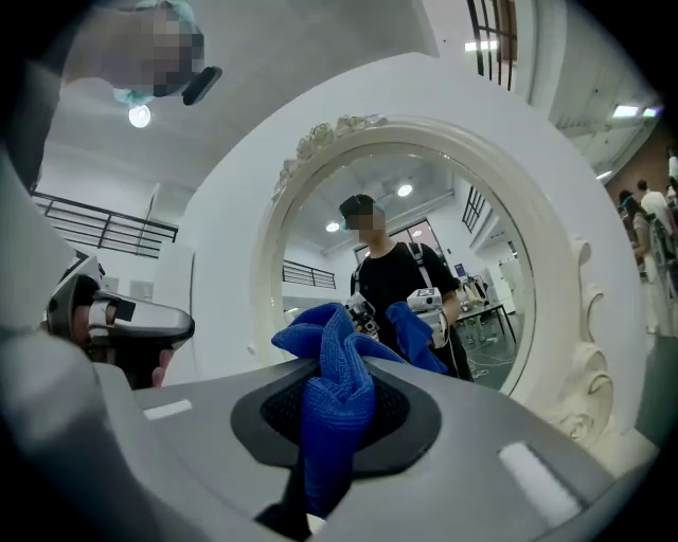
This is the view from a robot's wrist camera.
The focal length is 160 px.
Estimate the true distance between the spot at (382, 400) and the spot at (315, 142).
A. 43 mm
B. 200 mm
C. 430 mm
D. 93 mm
C. 430 mm

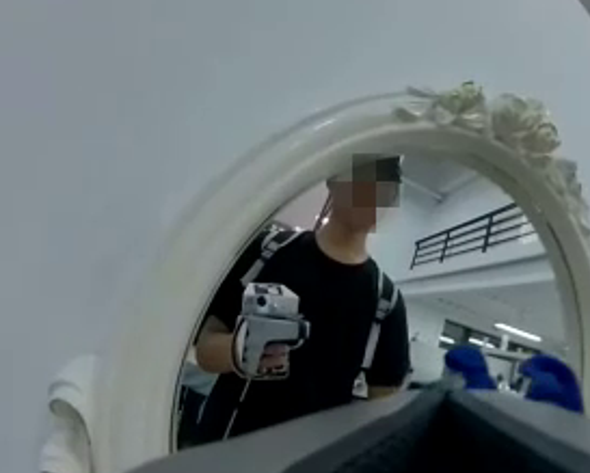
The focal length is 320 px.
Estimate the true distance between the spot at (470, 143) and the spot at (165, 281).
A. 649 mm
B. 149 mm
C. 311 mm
C. 311 mm

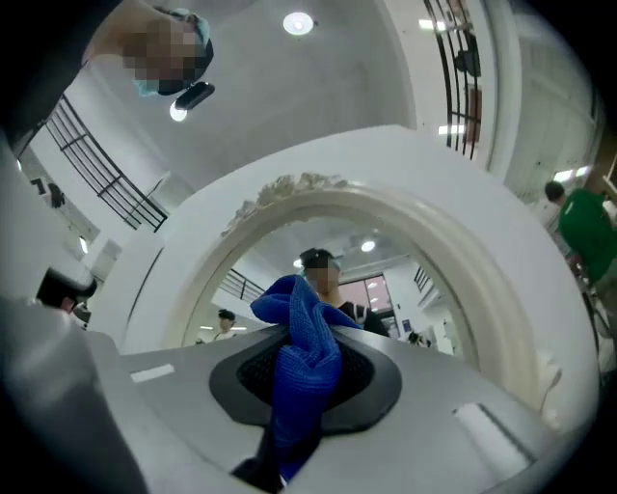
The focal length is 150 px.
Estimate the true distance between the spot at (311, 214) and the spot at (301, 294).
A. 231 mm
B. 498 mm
A. 231 mm

